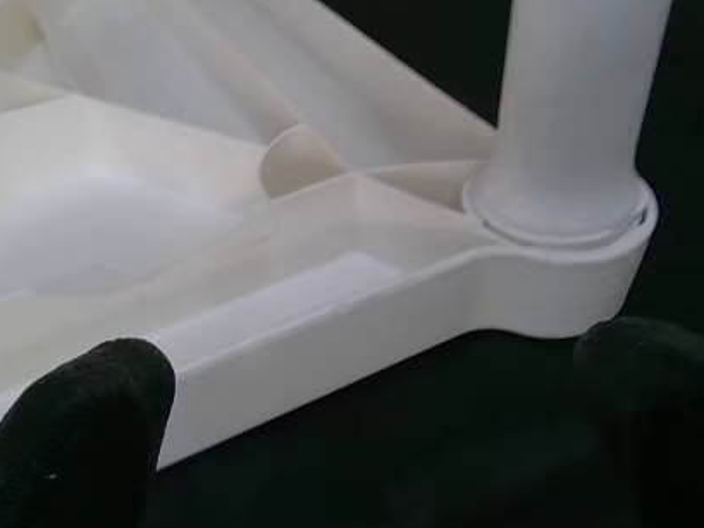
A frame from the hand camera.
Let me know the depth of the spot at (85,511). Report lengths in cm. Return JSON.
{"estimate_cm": 6.7}

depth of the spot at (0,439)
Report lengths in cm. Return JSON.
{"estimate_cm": 6.6}

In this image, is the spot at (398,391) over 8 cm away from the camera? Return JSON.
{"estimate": true}

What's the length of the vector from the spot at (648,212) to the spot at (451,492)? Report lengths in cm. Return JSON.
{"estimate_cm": 9.6}

